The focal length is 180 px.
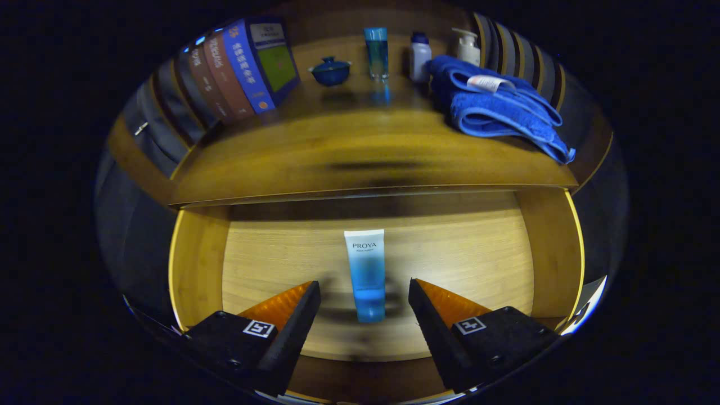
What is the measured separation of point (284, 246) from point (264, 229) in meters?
0.047

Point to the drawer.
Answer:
[197,264]

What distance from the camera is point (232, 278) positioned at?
0.698 ft

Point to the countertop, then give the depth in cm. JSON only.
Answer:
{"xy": [349, 152], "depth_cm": 14.7}

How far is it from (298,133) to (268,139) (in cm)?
3.9

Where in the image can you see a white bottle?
(419, 57)

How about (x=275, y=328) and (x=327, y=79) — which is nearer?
(x=275, y=328)

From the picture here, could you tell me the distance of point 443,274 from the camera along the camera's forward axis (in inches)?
7.73

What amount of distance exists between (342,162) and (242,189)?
0.094m

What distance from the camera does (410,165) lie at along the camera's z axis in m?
0.135

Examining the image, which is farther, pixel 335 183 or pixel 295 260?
pixel 295 260

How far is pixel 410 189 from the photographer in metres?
0.127

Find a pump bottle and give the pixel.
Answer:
[467,46]

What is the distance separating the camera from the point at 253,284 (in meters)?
0.209

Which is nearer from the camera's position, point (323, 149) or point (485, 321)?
point (485, 321)

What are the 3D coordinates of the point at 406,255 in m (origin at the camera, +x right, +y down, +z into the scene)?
(0.051, 0.063, 0.212)

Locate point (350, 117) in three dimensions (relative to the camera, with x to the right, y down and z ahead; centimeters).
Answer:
(-1.4, -11.4, 17.4)

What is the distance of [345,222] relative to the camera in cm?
24.1

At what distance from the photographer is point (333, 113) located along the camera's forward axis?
0.182m

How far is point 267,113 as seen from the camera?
0.686 ft

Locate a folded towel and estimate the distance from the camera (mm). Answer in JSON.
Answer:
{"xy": [495, 107], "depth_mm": 104}

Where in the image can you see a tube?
(365, 275)

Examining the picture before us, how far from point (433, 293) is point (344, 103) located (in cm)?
24.3
